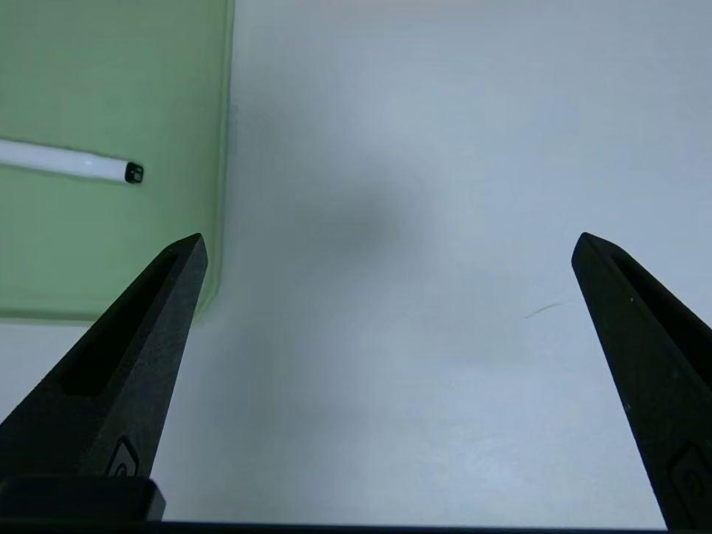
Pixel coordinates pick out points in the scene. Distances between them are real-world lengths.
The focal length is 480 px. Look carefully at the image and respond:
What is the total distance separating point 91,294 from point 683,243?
14.54 inches

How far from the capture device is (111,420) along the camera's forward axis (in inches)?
2.74

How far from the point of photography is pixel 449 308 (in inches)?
11.65

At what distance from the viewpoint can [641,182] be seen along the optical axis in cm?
29.3

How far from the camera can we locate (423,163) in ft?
0.99

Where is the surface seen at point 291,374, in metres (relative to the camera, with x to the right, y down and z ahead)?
(-0.040, 0.067, 0.300)

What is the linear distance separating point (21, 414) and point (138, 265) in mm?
256

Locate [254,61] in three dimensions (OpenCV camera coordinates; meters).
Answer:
(-0.066, -0.132, 0.309)

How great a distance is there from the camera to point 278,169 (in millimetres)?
305

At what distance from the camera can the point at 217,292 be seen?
30.4 cm

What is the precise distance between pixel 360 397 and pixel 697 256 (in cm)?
21.9

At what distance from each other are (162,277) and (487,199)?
236mm

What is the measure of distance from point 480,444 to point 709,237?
0.607ft

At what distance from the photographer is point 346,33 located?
307 mm

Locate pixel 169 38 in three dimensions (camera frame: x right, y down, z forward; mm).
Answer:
(-121, -148, 309)

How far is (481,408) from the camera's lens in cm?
29.2

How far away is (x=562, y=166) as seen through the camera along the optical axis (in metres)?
0.30

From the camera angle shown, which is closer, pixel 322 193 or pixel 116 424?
pixel 116 424

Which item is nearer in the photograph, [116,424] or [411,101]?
[116,424]

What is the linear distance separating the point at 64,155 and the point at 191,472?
21.5cm
